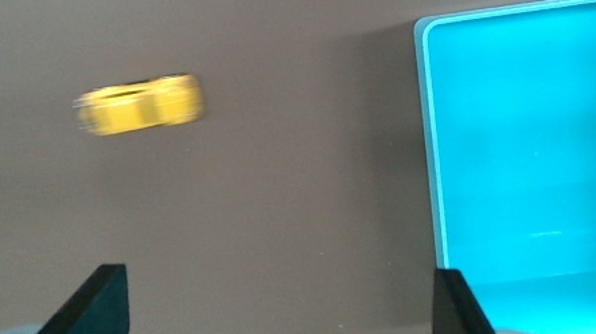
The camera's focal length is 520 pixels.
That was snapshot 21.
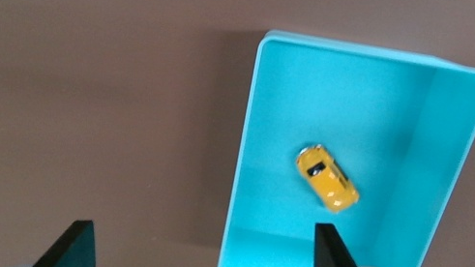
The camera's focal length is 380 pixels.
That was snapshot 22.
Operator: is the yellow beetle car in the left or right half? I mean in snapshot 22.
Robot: right
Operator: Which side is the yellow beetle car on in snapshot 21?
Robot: left
